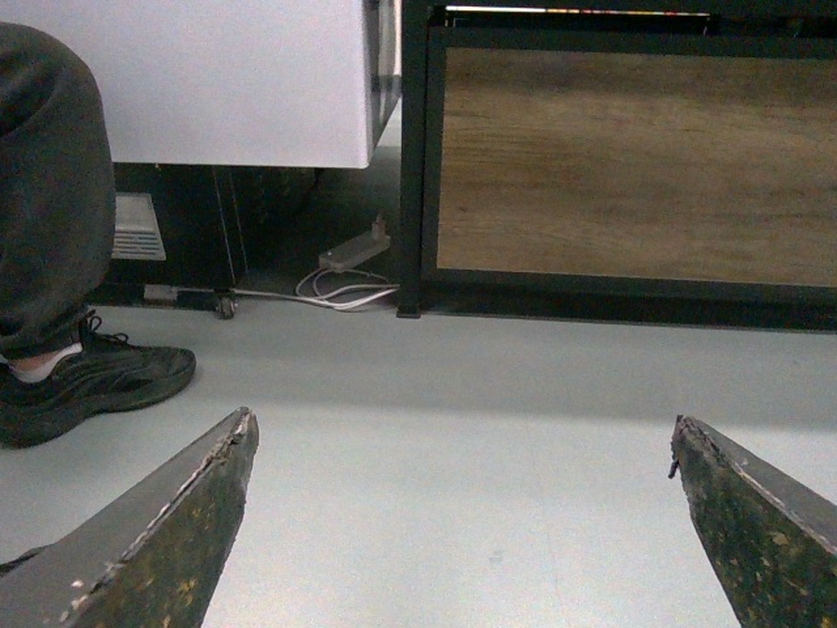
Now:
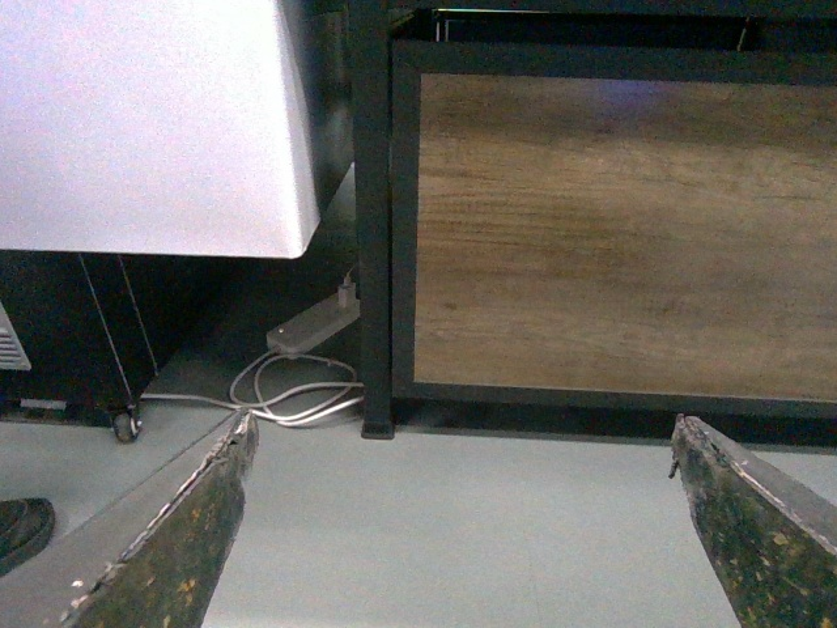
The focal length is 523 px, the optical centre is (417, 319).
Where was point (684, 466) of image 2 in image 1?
on the gripper
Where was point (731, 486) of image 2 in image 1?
on the gripper
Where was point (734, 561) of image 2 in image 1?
on the gripper
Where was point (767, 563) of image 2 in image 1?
on the gripper
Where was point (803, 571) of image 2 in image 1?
on the gripper
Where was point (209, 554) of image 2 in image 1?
on the gripper
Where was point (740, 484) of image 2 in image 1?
on the gripper
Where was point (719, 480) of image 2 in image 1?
on the gripper
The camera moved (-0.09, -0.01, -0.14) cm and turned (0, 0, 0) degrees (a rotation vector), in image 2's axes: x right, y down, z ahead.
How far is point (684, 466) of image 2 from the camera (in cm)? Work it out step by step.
Match in image 1: it moves with the camera, so can't triangulate
Depth by eye ≈ 9.4 cm
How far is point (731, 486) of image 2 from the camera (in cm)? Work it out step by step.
Match in image 1: it moves with the camera, so can't triangulate
Depth by eye ≈ 8.2 cm
